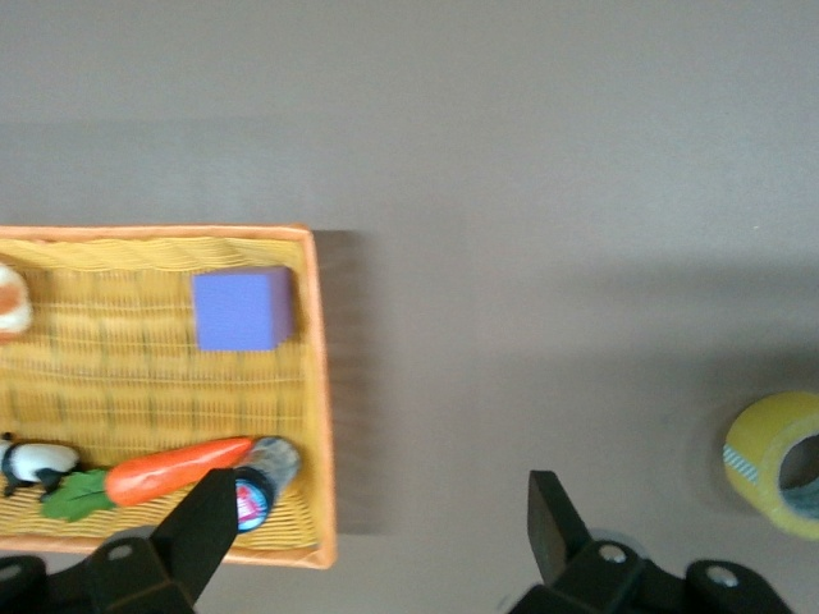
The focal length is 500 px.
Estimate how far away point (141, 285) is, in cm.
45.2
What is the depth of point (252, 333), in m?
0.384
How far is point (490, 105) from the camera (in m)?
0.412
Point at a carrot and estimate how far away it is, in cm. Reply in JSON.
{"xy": [179, 470], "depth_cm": 44.3}
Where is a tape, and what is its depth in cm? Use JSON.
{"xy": [777, 461], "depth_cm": 38.2}
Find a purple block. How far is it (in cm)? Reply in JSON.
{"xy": [239, 310], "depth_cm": 38.2}
